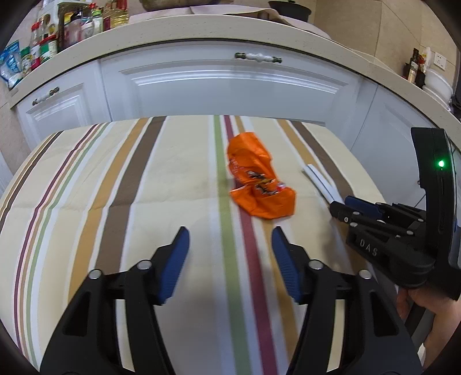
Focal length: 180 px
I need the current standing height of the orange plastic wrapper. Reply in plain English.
It's 6.6 centimeters tall.
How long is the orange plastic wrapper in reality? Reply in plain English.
Best guess, 8.5 centimeters.
